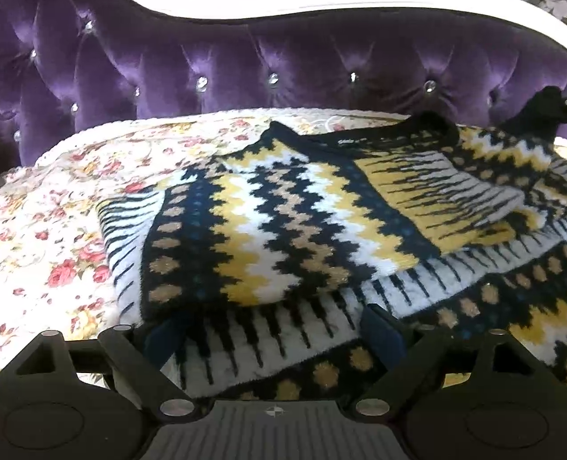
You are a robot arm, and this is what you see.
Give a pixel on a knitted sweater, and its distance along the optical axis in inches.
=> (278, 227), 7.2 in
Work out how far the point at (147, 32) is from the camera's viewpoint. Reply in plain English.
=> Looks like 13.7 in.
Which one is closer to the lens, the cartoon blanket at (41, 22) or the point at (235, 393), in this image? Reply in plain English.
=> This image doesn't seem to have a cartoon blanket in it.
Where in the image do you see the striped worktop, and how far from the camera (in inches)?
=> I'd need a view that shows the striped worktop, and this one doesn't.
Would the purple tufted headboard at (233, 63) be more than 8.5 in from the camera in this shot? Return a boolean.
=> true
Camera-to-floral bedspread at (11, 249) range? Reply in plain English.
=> Close to 7.6 in.
